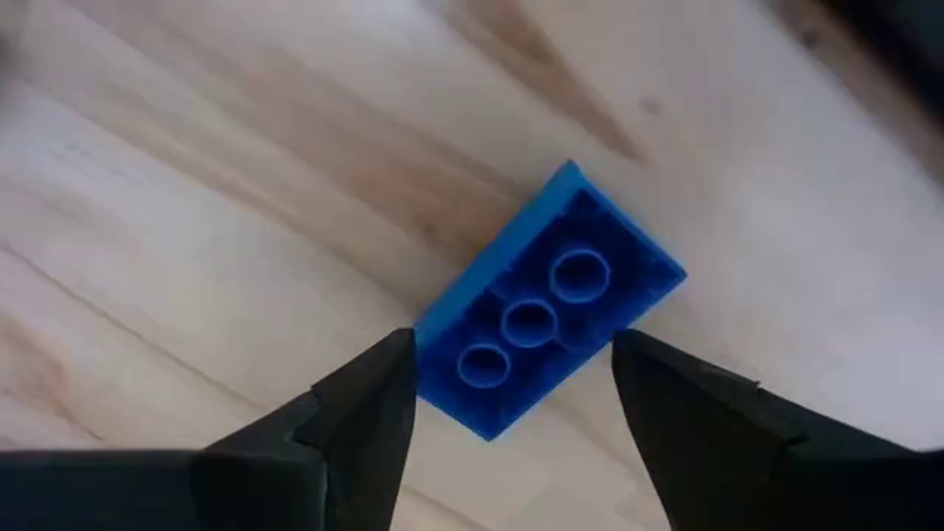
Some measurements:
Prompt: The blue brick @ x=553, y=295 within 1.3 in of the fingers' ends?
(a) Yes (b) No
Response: (a)

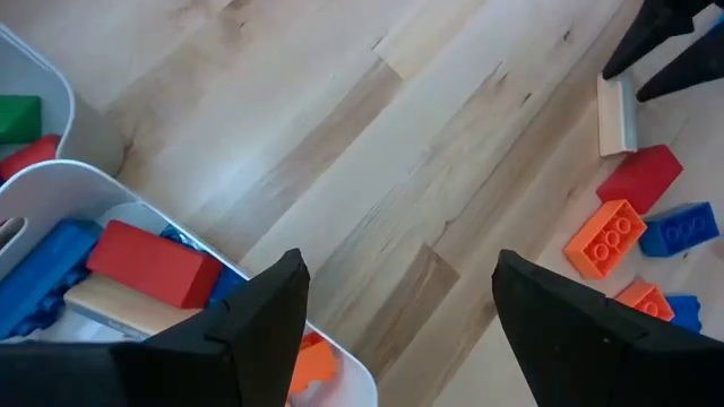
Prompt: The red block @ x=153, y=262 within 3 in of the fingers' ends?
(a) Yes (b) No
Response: (b)

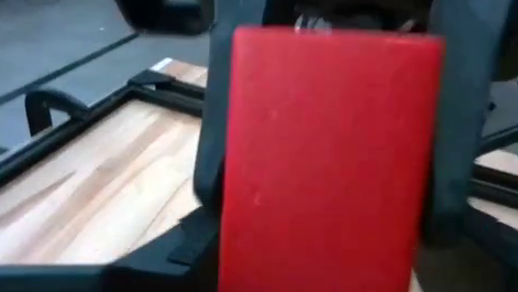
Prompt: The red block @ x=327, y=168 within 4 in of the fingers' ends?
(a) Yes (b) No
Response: (a)

